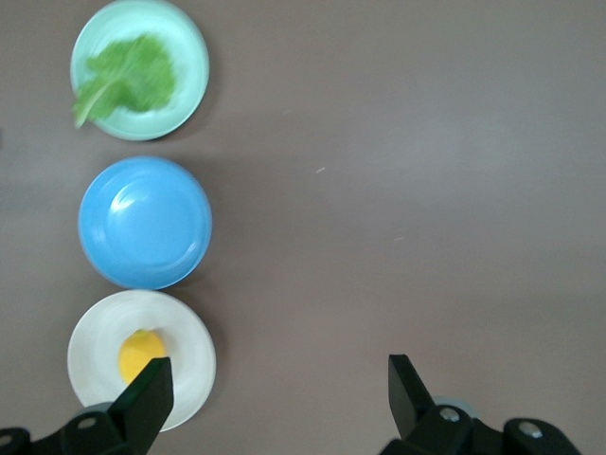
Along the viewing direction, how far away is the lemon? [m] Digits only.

0.528

